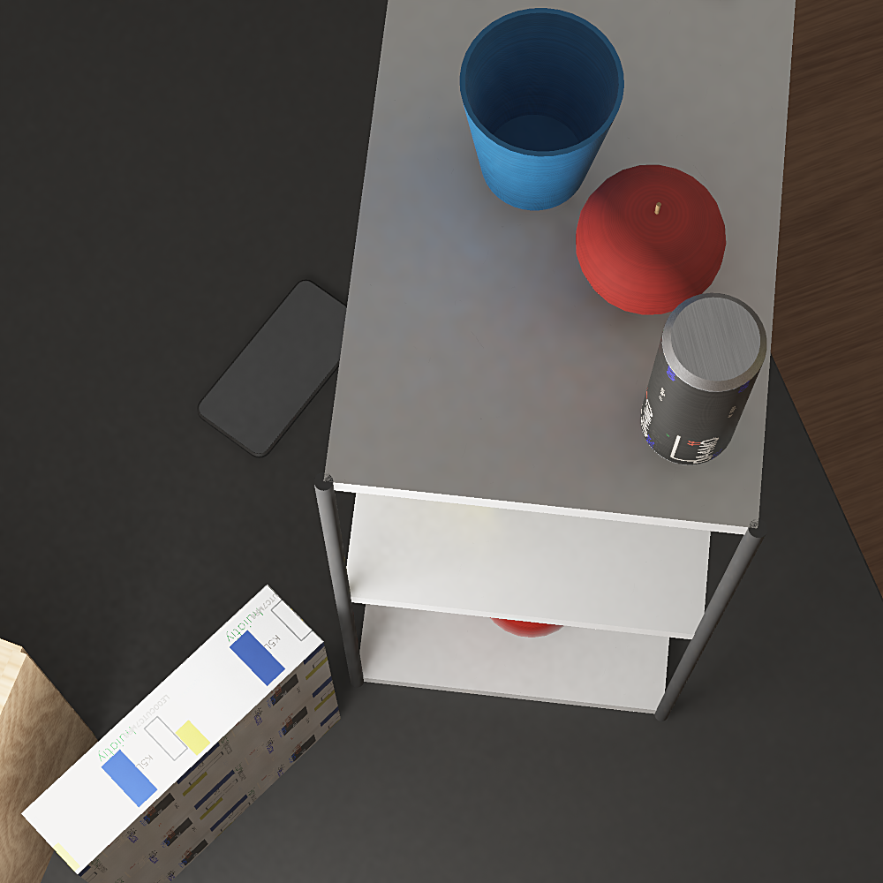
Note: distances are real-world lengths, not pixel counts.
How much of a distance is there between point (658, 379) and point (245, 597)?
699mm

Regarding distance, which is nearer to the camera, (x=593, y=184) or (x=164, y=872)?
(x=593, y=184)

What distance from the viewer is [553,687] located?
1737 mm

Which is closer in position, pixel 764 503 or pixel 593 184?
pixel 593 184

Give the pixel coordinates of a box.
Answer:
(193, 750)

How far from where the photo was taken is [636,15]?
1318mm

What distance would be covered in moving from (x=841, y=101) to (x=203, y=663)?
1635 mm

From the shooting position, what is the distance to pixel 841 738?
1.740 m

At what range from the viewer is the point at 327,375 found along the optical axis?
182.3 cm

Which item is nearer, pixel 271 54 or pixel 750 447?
pixel 750 447

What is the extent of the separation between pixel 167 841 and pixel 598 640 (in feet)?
1.261

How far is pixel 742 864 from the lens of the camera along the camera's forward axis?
67.32 inches

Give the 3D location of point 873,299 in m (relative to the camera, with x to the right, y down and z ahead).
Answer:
(0.539, -0.177, 2.759)

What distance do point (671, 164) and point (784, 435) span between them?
570 mm

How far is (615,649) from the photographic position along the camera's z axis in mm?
1746

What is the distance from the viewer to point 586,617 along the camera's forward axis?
1.480 m

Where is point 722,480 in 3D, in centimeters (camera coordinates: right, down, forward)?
(15.6, 2.2, 123.0)

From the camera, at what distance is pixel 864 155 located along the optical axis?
281.9cm

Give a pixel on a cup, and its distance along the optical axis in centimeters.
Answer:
[539,103], 128.3 centimeters
